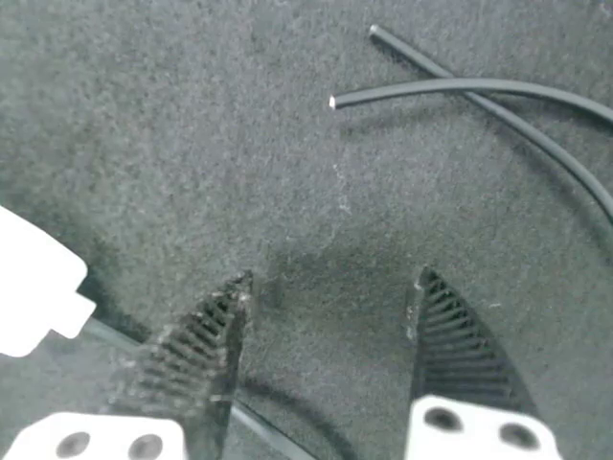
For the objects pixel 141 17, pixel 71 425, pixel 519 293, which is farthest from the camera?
pixel 519 293

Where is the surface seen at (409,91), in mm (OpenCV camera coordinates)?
(29, -36, 119)

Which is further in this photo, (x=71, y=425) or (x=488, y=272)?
(x=488, y=272)

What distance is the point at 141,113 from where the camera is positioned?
12.1cm

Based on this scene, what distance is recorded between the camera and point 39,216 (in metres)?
0.13

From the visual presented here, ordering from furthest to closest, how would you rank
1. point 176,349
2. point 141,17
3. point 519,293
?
point 519,293 → point 141,17 → point 176,349

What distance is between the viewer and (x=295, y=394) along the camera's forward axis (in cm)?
14.2

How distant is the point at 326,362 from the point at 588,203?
0.306ft

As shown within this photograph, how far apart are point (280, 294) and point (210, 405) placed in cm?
5.4

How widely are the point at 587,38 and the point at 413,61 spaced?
48 mm

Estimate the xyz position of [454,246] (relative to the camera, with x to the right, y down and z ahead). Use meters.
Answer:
(0.046, 0.007, 0.132)

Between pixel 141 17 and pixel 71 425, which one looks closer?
pixel 71 425

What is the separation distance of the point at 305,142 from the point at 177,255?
5.1 cm

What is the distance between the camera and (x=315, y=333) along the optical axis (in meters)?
0.14

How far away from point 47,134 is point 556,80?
0.14 meters

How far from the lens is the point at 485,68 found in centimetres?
12.0

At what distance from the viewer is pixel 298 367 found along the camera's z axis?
0.14m

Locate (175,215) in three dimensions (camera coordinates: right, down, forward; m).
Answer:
(-0.037, -0.003, 0.128)

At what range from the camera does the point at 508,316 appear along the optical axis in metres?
0.14

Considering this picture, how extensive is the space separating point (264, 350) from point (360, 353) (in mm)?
31

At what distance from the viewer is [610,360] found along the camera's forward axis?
14.4cm

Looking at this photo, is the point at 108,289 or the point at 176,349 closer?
the point at 176,349

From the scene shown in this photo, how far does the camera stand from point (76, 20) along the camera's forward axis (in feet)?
0.38
